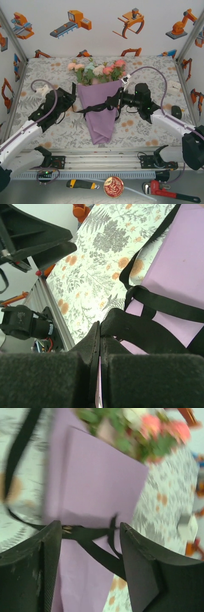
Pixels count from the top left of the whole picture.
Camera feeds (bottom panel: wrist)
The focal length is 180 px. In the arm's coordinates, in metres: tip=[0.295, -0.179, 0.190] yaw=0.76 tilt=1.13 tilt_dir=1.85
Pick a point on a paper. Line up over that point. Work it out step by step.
Paper: pixel (95, 483)
Going straight down, the gripper lands at: (12, 519)
Gap right in the image ≈ 0.138 m
Gap up in the image ≈ 0.066 m
Image right, in the arm's axes = (cos(yaw), sin(yaw)) = (cos(0.76), sin(0.76)) = (0.725, 0.689)
Image up, in the arm's axes = (-sin(yaw), cos(yaw)) = (-0.689, 0.725)
Move = gap right · image right + gap up · image up = 0.138 · (0.725, 0.689) + 0.066 · (-0.689, 0.725) = (0.055, 0.143) m
Goal = tip + move = (0.295, -0.179) + (0.055, 0.143) = (0.350, -0.036) m
Distance to move = √(0.055² + 0.143²) = 0.153 m
Lined up to begin with (within 0.02 m)? 0.153 ≥ 0.02, so no
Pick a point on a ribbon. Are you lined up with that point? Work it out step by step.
Ribbon: pixel (90, 534)
Going straight down, the gripper lands at: (12, 519)
Gap right in the image ≈ 0.122 m
Gap up in the image ≈ -0.028 m
Image right, in the arm's axes = (cos(yaw), sin(yaw)) = (cos(0.76), sin(0.76)) = (0.725, 0.689)
Image up, in the arm's axes = (-sin(yaw), cos(yaw)) = (-0.689, 0.725)
Move = gap right · image right + gap up · image up = 0.122 · (0.725, 0.689) + (-0.028) · (-0.689, 0.725) = (0.108, 0.064) m
Goal = tip + move = (0.295, -0.179) + (0.108, 0.064) = (0.403, -0.115) m
Distance to move = √(0.108² + 0.064²) = 0.126 m
Lined up (within 0.02 m)? 0.126 ≥ 0.02, so no
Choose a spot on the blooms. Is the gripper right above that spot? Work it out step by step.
Blooms: pixel (138, 419)
Going straight down, the gripper lands at: (12, 519)
Gap right in the image ≈ 0.236 m
Gap up in the image ≈ 0.215 m
Image right, in the arm's axes = (cos(yaw), sin(yaw)) = (cos(0.76), sin(0.76)) = (0.725, 0.689)
Image up, in the arm's axes = (-sin(yaw), cos(yaw)) = (-0.689, 0.725)
Move = gap right · image right + gap up · image up = 0.236 · (0.725, 0.689) + 0.215 · (-0.689, 0.725) = (0.023, 0.318) m
Goal = tip + move = (0.295, -0.179) + (0.023, 0.318) = (0.318, 0.139) m
Distance to move = √(0.023² + 0.318²) = 0.319 m
Lined up (within 0.02 m)? 0.319 ≥ 0.02, so no
